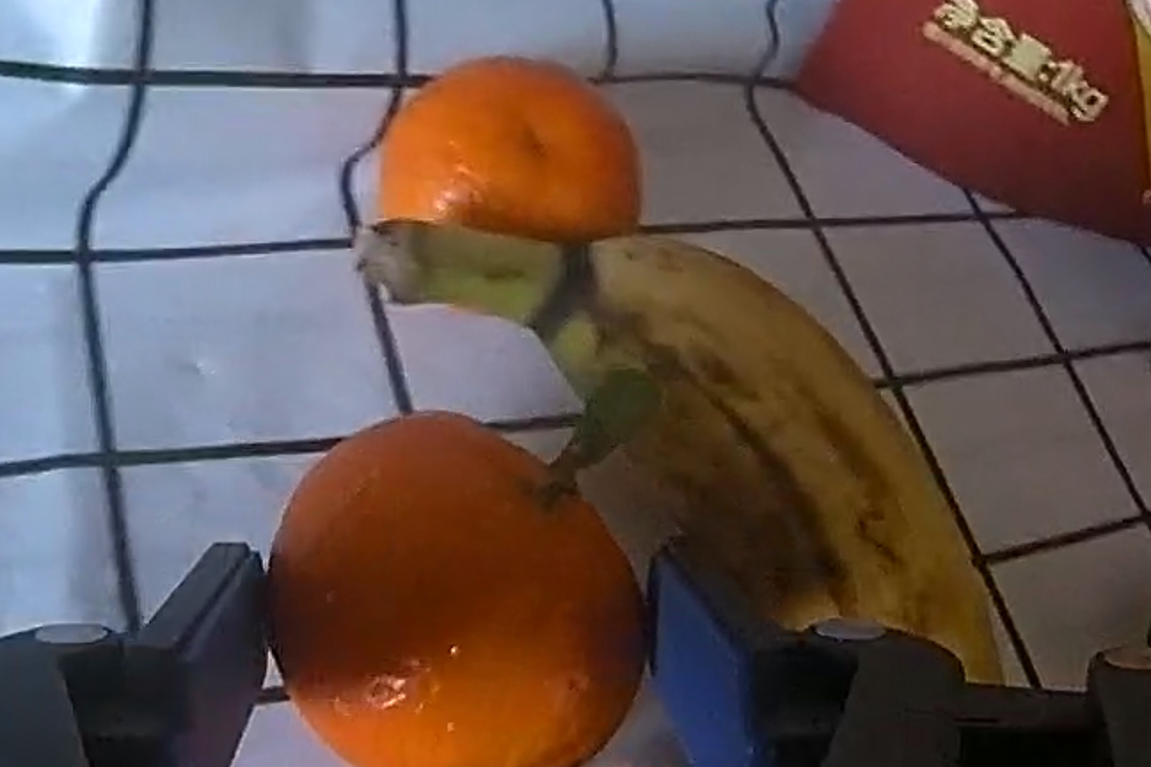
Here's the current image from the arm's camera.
**If a visual-servo error is the tangerine @ (455,608)'s pixel position minus the banana's, does the x part of that error point right or left?
a) left
b) right**
a

**If a wiper moved rightward across the whole photo, which would it pass later, the banana or the tangerine @ (455,608)?
a) the tangerine
b) the banana**
b

